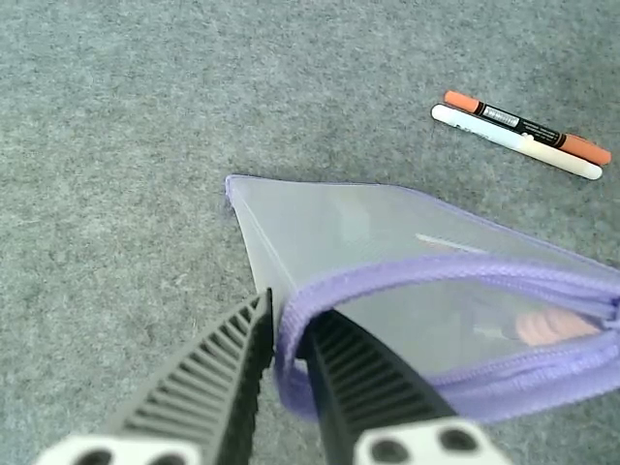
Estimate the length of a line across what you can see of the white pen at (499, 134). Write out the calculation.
Physical span ≈ 14.4 cm
Opposite edges: (432, 108), (601, 174)
Span in the image = √((601 − 432)² + (174 − 108)²) = 181 px
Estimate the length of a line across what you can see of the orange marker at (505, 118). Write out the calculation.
Physical span ≈ 14.4 cm
Opposite edges: (444, 95), (611, 159)
Span in the image = √((611 − 444)² + (159 − 95)²) = 179 px
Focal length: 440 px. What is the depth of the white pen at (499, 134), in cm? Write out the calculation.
Depth = focal length × physical span / span in the image = 440 × 14.4 / 181 = 35.0 cm
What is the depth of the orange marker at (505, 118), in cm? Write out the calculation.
Depth = focal length × physical span / span in the image = 440 × 14.4 / 179 = 35.4 cm
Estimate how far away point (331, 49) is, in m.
0.344
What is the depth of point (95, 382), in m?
0.264
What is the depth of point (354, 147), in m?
0.327
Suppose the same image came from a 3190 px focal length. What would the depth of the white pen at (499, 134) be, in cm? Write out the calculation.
Depth = focal length × physical span / span in the image = 3190 × 14.4 / 181 = 253.8 cm
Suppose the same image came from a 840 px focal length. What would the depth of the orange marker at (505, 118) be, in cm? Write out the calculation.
Depth = focal length × physical span / span in the image = 840 × 14.4 / 179 = 67.6 cm
